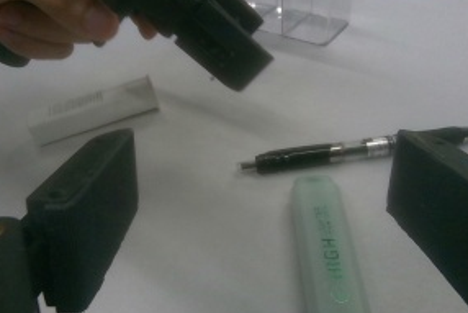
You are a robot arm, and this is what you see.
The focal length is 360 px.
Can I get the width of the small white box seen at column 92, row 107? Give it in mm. 24 mm
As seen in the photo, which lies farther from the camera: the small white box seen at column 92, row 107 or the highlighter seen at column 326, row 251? The small white box
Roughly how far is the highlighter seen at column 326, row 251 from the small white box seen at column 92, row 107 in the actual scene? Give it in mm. 178 mm
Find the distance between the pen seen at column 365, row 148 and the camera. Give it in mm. 214 mm
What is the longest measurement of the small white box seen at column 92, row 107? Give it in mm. 87 mm
